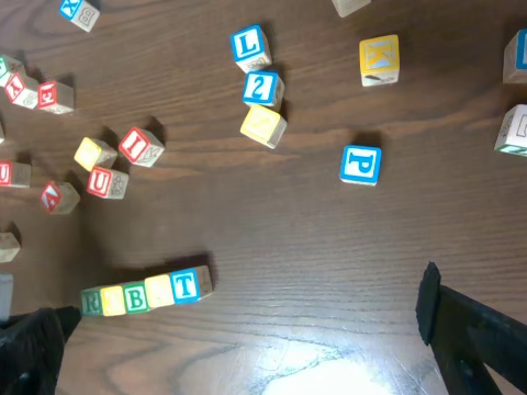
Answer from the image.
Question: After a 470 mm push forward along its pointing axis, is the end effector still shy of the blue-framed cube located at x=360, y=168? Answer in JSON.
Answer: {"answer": false}

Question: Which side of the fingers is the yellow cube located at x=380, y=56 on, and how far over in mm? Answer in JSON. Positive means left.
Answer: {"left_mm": -121}

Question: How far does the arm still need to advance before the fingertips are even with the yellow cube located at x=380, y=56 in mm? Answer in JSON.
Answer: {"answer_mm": 244}

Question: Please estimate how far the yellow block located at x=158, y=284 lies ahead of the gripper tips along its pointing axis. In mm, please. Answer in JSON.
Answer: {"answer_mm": 218}

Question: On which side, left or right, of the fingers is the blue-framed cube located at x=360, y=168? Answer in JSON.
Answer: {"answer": "right"}

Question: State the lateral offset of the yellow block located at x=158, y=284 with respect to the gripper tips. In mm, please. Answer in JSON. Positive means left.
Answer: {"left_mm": 75}

